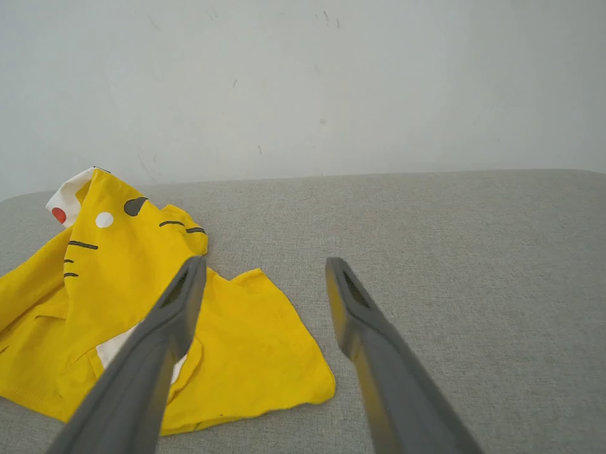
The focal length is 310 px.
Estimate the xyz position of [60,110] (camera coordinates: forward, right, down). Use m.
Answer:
(0.582, -0.498, -0.241)

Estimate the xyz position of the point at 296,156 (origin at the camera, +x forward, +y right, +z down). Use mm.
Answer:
(635, -14, -144)

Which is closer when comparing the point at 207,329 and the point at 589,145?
the point at 207,329

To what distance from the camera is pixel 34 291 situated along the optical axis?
10.69 inches

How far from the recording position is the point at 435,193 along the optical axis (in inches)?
17.17

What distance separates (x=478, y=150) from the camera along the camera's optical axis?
62.2cm

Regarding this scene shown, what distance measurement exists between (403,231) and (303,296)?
0.145 metres

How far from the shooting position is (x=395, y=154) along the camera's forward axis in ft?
2.067

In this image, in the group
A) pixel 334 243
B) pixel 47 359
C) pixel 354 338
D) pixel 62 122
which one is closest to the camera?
pixel 354 338

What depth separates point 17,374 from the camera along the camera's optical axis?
0.727 ft

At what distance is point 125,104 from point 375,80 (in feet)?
1.539

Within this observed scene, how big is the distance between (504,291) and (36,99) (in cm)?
82.9

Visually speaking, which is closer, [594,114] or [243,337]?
[243,337]

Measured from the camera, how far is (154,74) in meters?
0.540

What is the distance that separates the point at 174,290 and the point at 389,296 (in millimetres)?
229

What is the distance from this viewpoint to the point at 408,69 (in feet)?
1.750

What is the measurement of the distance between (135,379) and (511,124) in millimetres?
700

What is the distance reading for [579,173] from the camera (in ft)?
1.662

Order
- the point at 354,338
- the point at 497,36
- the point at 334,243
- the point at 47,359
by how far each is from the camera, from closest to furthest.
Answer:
1. the point at 354,338
2. the point at 47,359
3. the point at 334,243
4. the point at 497,36

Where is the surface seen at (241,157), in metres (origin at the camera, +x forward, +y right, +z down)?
(0.639, -0.128, -0.145)

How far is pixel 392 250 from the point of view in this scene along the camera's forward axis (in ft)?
1.094

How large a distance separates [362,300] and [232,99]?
0.560 meters

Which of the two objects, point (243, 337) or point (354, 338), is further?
point (243, 337)
